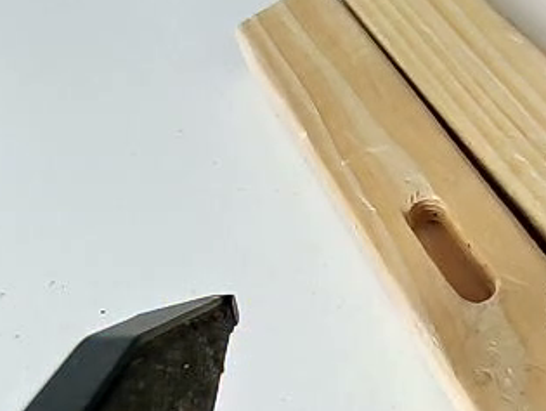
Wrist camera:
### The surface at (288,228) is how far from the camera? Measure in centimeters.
16.2 cm

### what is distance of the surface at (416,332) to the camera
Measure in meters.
0.126 m

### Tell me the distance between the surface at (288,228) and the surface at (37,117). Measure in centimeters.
10.6 cm

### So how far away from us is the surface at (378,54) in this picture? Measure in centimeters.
17.7 cm

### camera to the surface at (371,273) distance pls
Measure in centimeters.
14.7 cm

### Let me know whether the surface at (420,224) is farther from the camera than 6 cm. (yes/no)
Yes

